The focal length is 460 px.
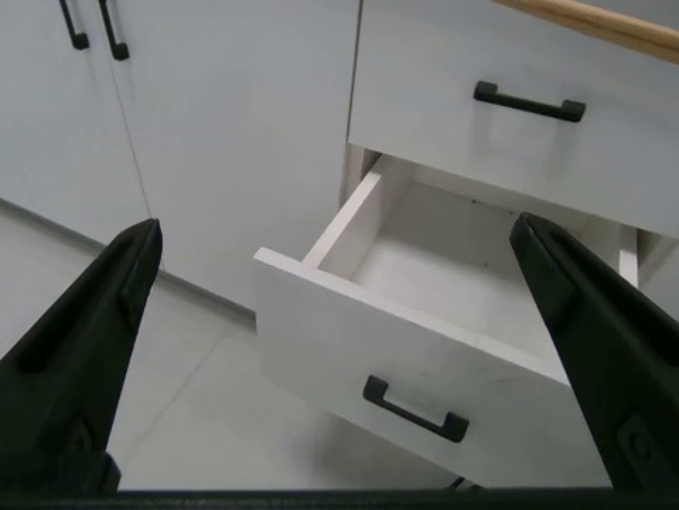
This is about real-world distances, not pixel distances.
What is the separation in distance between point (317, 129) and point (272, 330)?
0.27 m

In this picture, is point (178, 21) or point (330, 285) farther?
point (178, 21)

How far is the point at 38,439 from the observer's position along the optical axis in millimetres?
64

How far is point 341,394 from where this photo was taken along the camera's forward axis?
506mm

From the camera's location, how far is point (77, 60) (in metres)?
0.69

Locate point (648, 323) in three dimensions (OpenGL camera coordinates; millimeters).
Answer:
(61, -14, -93)

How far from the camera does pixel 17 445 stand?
0.202 ft

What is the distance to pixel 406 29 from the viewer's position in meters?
0.48

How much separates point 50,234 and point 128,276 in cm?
119.2

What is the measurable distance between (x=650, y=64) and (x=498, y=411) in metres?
0.33

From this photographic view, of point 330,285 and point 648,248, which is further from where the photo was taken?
point 648,248

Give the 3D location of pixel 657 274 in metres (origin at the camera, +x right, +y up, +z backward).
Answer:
(0.355, -0.022, -0.531)

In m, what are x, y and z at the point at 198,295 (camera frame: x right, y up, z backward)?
(-0.314, -0.092, -1.001)

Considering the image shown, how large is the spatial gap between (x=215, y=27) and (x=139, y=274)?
1.792 ft

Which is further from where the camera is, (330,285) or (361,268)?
(361,268)

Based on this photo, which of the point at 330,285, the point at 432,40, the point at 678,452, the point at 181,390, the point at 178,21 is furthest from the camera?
the point at 181,390

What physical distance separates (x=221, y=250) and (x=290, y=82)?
359 mm

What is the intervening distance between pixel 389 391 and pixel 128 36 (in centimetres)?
58.5

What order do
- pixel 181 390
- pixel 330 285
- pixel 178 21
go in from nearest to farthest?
pixel 330 285 < pixel 178 21 < pixel 181 390

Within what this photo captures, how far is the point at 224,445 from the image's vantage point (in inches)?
31.62

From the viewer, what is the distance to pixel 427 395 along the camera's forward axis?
439mm

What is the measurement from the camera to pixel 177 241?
2.816ft

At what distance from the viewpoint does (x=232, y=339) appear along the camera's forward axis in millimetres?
941
